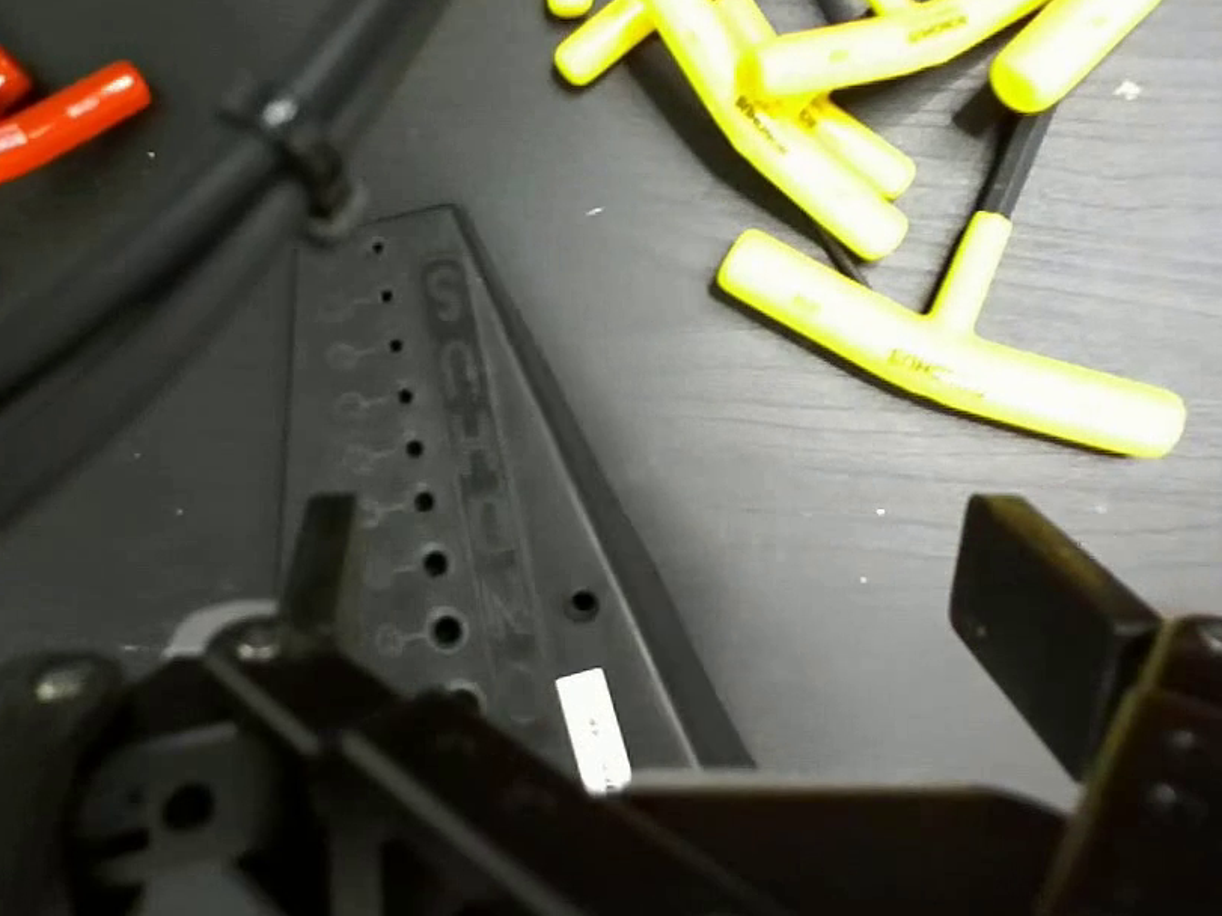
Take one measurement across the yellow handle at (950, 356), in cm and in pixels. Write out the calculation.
Real size: about 13.2 cm
Edge pixels: (720, 267), (1174, 444)
Apparent size = sqrt((1174 - 720)^2 + (444 - 267)^2) = 487 px
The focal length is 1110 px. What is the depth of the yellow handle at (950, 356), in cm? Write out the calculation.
Distance from the camera = focal length * real size / apparent size = 1110 * 13.2 / 487 = 30.1 cm
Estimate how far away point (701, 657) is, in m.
0.336
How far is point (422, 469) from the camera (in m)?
0.323
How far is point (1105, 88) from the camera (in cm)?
32.8
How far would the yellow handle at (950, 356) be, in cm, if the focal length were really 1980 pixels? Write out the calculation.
Distance from the camera = focal length * real size / apparent size = 1980 * 13.2 / 487 = 53.7 cm
